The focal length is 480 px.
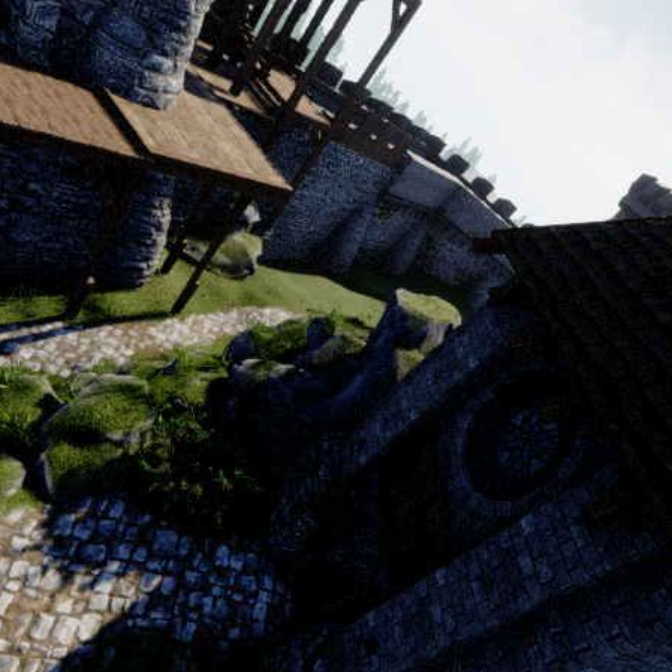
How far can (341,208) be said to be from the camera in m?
31.2

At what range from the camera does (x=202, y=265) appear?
16.8 m

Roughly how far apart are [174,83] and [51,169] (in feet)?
13.0

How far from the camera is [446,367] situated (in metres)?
8.34

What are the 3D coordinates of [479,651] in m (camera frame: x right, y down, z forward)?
(1.69, 3.72, 5.17)

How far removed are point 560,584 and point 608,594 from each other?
455 millimetres

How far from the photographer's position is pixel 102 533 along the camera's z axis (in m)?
8.75

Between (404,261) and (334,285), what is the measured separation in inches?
391

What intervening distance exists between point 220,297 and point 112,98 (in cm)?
943

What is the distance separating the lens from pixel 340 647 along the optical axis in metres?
6.97

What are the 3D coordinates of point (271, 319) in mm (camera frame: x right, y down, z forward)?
(-2677, -612, 21100)

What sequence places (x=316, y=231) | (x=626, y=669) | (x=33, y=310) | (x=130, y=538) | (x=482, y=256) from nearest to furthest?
1. (x=626, y=669)
2. (x=130, y=538)
3. (x=33, y=310)
4. (x=316, y=231)
5. (x=482, y=256)

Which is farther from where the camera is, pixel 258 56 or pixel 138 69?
pixel 258 56

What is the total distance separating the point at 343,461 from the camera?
9.80m

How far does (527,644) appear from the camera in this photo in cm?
474

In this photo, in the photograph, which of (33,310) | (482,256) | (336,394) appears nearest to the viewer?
(336,394)

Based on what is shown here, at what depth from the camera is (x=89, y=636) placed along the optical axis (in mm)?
7478

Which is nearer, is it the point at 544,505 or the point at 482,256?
the point at 544,505

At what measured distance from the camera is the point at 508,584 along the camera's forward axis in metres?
5.10

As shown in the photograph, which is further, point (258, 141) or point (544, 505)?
point (258, 141)

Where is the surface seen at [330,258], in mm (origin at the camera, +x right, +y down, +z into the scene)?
(-261, -5132, 33389)

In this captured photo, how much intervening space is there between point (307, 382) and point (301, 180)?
53.4ft

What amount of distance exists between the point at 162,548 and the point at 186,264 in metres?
14.5
